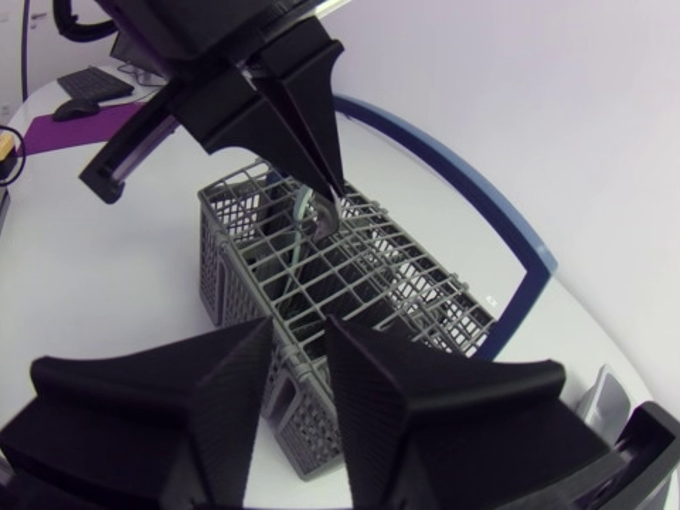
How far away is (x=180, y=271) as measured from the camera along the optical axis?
12.42 inches

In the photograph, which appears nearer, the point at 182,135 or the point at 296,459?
the point at 296,459

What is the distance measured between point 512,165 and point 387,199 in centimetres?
31.2

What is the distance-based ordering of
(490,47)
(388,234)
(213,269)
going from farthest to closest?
1. (490,47)
2. (388,234)
3. (213,269)

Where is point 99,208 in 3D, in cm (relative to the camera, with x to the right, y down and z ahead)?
(-31.7, -5.9, 33.8)

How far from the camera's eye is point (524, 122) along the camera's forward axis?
0.567m

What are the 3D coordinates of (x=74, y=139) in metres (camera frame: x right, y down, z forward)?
(-0.514, -0.224, 0.440)

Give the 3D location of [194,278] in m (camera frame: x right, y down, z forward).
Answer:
(-0.152, 0.026, 0.314)

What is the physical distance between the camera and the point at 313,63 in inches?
4.29

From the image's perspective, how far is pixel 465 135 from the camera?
68.8 centimetres

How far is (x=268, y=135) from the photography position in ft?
0.392

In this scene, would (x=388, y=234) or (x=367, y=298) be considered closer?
(x=367, y=298)

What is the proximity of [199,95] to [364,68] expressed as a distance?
913 millimetres

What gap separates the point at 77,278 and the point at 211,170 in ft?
0.963

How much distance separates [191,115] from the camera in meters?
0.102

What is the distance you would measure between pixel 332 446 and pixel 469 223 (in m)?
0.575

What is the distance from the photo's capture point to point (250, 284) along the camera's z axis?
182 mm

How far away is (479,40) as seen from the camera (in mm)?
570

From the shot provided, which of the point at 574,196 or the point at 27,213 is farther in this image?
the point at 574,196

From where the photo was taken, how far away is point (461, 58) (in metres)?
0.624

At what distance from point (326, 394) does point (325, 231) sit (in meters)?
0.092

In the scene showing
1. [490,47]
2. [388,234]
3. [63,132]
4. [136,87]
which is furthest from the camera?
[136,87]

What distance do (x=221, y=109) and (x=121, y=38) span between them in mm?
1381
